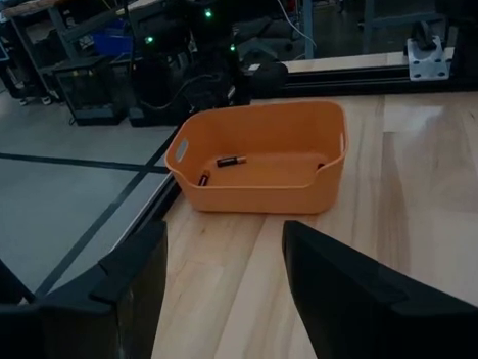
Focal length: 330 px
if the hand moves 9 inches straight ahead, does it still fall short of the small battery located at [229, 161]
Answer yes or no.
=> yes
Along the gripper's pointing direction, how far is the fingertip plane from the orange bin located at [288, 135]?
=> 328 millimeters.
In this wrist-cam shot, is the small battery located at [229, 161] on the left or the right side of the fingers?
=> Hmm, right.
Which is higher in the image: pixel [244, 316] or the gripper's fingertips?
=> In the image, the gripper's fingertips appear higher than pixel [244, 316].
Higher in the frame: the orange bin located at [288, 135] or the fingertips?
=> In the frame, the orange bin located at [288, 135] appears higher than the fingertips.
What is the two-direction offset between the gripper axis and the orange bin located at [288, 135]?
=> The sideways and vertical offset from the gripper's axis to the orange bin located at [288, 135] is 114 millimeters to the right and 40 millimeters down.
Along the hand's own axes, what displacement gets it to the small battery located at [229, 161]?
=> Shift 42 millimeters to the right, 86 millimeters down and 363 millimeters forward.
